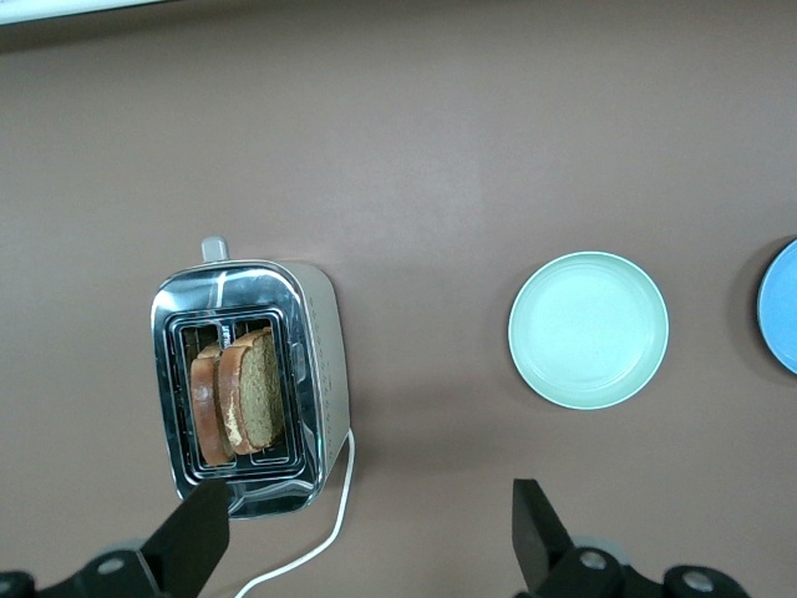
From the end effector fingertips to the toaster @ (219,299) it is 13.1 inches.
Measured against the claw, the slice @ (250,398) lies left.
The fingertips would draw even with the slice @ (250,398) after a forward move of 10.5 inches.
